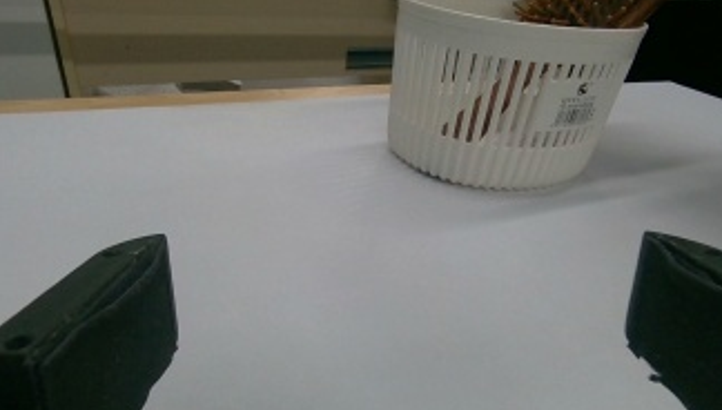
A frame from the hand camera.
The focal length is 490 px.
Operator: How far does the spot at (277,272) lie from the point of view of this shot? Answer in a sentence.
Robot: The depth is 21.8cm.
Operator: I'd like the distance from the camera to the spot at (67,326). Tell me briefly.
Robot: Depth: 5.9cm.
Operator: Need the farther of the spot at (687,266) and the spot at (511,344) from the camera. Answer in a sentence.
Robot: The spot at (511,344) is the farther one.
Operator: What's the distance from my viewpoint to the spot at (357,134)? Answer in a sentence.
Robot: I'd say 37.0cm.
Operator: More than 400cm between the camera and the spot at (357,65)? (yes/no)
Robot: no
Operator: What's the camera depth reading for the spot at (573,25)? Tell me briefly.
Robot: Around 32.0cm.
